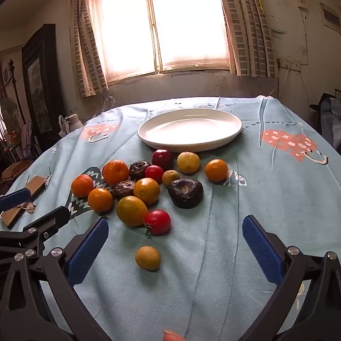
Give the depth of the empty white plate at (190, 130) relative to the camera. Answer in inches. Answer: 16.3 in
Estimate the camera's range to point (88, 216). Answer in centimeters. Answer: 22.2 cm
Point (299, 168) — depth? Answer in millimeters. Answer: 220 mm
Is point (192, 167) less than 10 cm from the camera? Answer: no
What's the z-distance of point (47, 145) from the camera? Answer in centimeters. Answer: 152.8 cm
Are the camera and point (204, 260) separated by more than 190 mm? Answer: no
